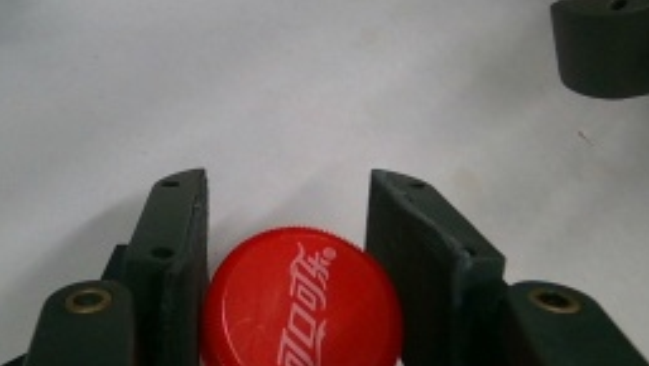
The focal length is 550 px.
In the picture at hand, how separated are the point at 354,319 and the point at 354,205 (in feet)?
0.17

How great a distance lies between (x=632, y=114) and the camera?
0.19 m

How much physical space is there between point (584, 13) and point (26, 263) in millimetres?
116

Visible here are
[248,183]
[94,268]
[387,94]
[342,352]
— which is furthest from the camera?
[387,94]

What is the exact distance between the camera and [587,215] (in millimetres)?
163

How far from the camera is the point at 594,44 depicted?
0.11m

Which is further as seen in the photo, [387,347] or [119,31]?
[119,31]

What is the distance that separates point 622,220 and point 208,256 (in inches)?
4.98

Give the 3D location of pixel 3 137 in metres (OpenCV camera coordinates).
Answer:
(-0.066, -0.010, 0.105)

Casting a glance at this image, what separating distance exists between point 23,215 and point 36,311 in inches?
0.76

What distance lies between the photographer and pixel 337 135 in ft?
0.46

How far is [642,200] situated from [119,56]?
0.15 meters

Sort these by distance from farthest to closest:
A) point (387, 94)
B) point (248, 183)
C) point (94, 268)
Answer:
1. point (387, 94)
2. point (248, 183)
3. point (94, 268)

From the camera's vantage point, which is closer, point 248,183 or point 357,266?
point 357,266

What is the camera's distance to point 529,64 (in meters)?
0.18

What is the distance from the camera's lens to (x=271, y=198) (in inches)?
4.91

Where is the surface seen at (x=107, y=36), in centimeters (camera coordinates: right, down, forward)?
(-5.1, -3.4, 12.5)

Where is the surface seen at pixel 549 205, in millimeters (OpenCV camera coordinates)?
(60, 7, 159)

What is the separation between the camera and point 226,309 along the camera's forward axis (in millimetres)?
80

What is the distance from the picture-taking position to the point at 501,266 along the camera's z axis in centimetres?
8.0

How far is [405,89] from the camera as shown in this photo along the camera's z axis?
6.12 inches
